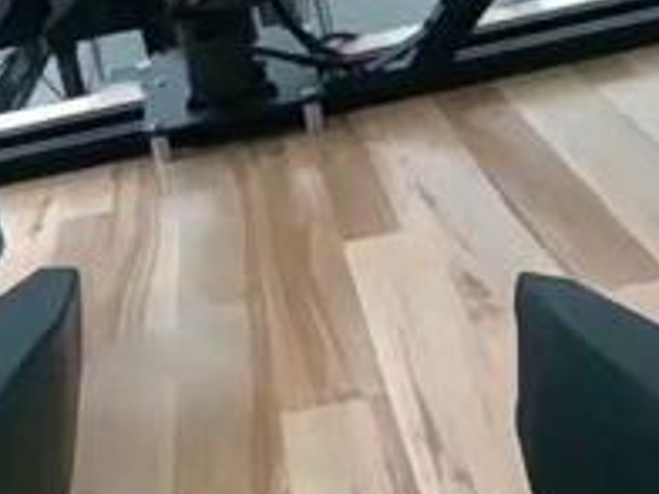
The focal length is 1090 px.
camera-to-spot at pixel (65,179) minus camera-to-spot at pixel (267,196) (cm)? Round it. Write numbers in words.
ten centimetres
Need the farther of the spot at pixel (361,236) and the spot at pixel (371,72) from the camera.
the spot at pixel (371,72)
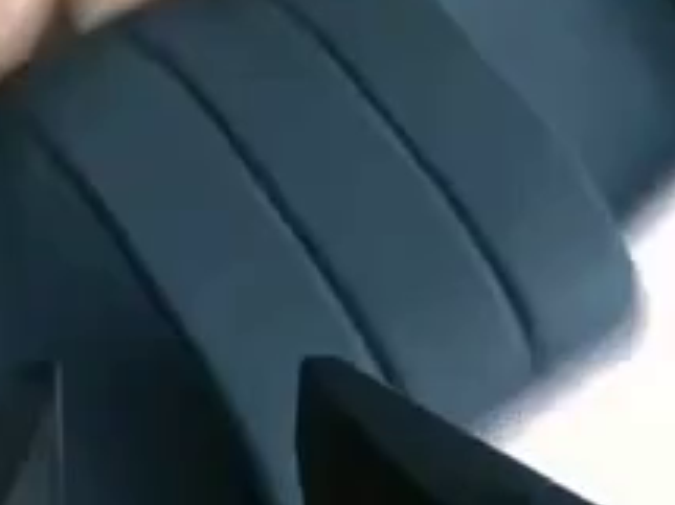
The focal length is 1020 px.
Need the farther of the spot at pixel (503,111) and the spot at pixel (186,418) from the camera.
the spot at pixel (503,111)
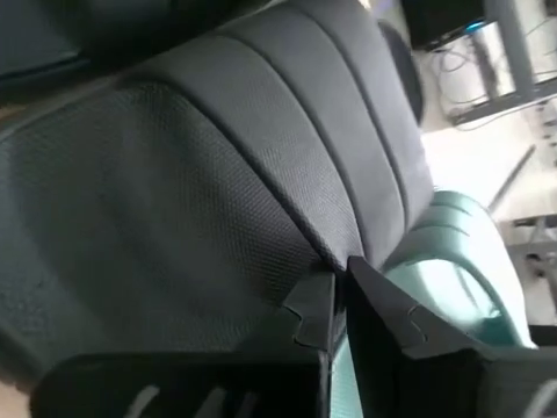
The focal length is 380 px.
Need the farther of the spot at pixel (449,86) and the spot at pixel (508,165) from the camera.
the spot at pixel (508,165)
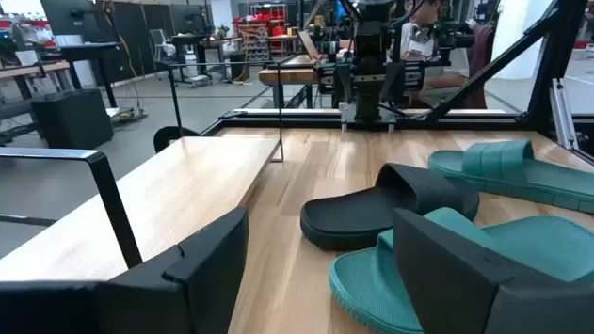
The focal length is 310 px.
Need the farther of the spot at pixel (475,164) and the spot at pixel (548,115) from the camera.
the spot at pixel (548,115)
